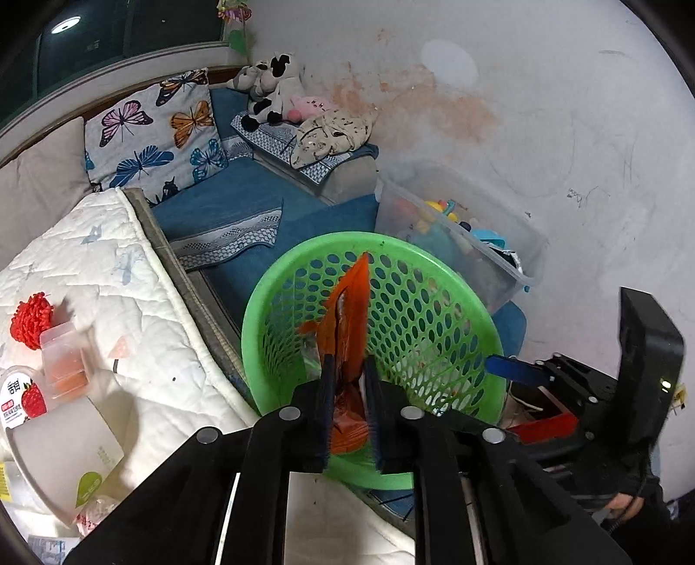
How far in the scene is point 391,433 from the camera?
0.237ft

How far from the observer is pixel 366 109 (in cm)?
80.8

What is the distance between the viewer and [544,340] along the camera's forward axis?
0.74 m

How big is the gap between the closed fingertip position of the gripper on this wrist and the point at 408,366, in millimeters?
297

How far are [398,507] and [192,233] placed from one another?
0.88 m

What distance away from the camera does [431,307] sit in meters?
0.34

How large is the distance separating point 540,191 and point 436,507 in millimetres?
815

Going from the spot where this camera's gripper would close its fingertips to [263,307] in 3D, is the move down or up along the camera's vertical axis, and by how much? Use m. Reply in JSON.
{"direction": "up", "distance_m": 0.025}

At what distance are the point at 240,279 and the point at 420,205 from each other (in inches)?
17.78

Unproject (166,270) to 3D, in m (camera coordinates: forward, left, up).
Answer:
(0.242, 0.195, 0.028)

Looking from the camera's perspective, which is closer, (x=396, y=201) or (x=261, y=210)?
(x=396, y=201)

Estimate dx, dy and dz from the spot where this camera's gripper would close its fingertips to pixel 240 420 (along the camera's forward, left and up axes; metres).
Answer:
(0.035, 0.076, -0.054)

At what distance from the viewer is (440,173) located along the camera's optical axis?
2.449ft

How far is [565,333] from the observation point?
2.207 ft

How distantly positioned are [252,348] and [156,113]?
40.12 inches

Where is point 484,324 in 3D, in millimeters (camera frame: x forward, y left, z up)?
(281, -161, -33)

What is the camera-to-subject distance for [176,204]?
2.575 ft

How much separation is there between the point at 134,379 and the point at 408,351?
1.180 ft

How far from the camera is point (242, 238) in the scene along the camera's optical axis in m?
0.70

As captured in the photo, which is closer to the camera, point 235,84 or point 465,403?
point 465,403

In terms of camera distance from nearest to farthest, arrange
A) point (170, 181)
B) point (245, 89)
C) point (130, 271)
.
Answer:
point (130, 271), point (170, 181), point (245, 89)

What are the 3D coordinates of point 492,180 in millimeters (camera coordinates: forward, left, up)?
(655, -432, 343)

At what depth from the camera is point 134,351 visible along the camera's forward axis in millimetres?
173

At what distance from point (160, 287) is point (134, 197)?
0.791 feet

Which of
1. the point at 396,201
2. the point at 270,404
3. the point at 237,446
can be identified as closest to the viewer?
the point at 237,446

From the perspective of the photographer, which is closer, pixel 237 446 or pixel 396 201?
pixel 237 446

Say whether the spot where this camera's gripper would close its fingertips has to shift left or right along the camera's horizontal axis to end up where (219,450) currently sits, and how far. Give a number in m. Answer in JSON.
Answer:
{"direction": "left", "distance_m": 0.035}
